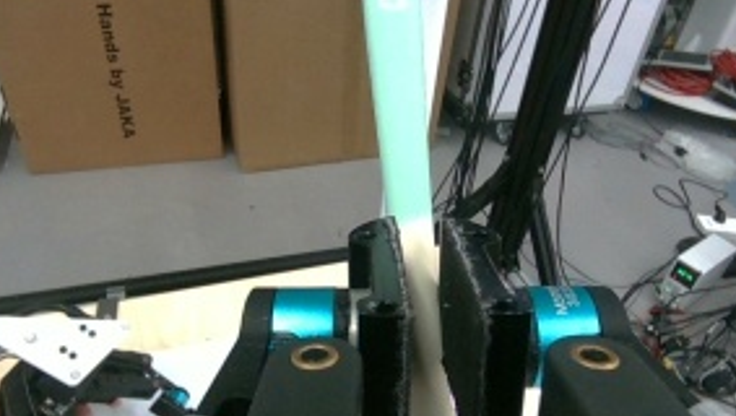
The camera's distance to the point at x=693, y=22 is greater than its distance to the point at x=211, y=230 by 0.86 m.
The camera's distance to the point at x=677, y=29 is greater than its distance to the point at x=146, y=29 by 0.91 m.
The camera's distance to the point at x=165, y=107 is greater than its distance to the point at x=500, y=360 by 1.75 m.
